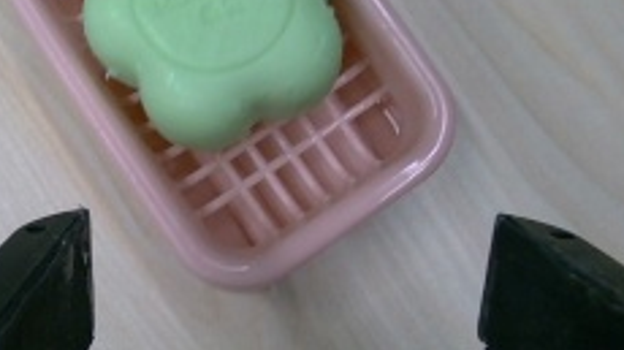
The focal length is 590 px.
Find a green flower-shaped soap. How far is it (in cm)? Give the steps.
Position in the image: (207, 17)
Edge pixels: (85, 14), (332, 14)
Apparent span = 332 - 85 = 247 px
Actual span: about 5.9 cm
Distance = focal length * actual span / apparent span = 590 * 5.9 / 247 = 14.1 cm
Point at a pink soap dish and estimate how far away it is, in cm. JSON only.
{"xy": [253, 204], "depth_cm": 16.8}
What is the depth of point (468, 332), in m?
0.181
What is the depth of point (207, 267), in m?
0.151
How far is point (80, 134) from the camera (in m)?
0.188
